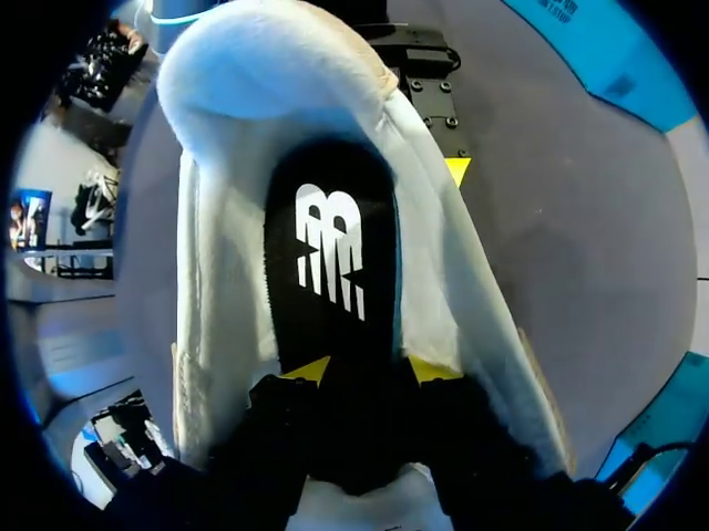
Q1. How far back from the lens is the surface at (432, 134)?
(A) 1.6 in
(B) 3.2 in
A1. (B)

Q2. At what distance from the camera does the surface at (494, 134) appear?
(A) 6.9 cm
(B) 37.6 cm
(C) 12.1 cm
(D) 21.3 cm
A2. (C)

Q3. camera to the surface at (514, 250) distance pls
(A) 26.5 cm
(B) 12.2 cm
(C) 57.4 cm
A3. (B)

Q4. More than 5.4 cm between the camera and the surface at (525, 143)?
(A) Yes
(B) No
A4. (A)

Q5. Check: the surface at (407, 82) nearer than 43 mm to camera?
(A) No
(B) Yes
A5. (A)

